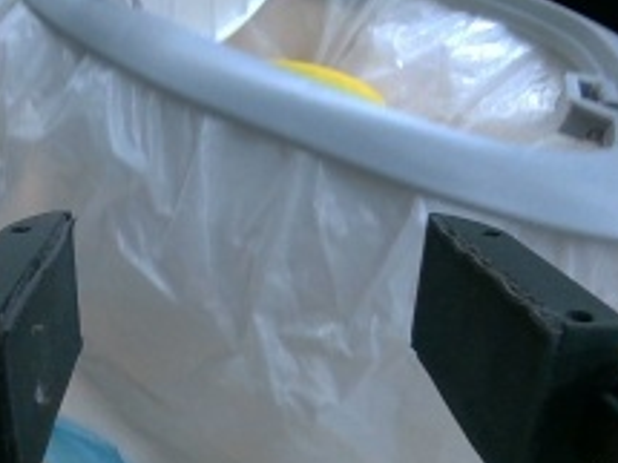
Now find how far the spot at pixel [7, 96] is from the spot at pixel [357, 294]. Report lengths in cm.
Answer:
approx. 10.0 cm
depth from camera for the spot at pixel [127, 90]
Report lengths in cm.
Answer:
approx. 13.5 cm
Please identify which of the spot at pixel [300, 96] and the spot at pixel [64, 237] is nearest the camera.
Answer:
the spot at pixel [64, 237]
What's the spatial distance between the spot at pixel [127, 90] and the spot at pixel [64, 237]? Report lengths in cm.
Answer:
approx. 5.1 cm
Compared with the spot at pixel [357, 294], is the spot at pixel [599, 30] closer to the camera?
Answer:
no
